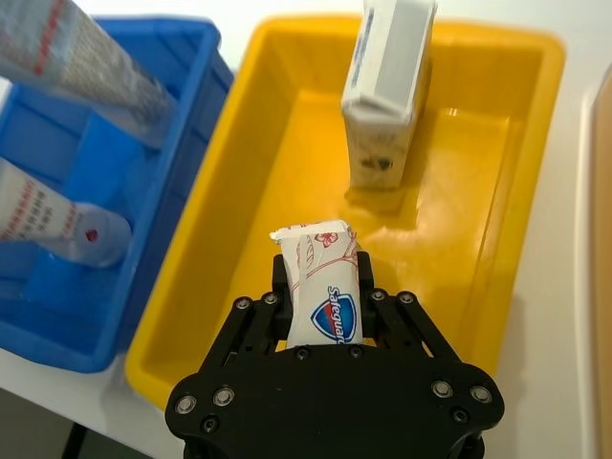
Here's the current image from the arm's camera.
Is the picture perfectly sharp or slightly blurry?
Slightly blurry

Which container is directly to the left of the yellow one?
A blue bin is to the left of the yellow one.

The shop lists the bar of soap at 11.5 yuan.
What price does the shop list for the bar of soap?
The bar of soap is listed at 11.5 yuan.

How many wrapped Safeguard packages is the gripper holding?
The gripper is holding one Safeguard package.

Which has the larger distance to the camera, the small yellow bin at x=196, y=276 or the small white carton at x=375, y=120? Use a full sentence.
Between the small white carton at x=375, y=120 and the small yellow bin at x=196, y=276, the one that lies farther from the camera is the small yellow bin.

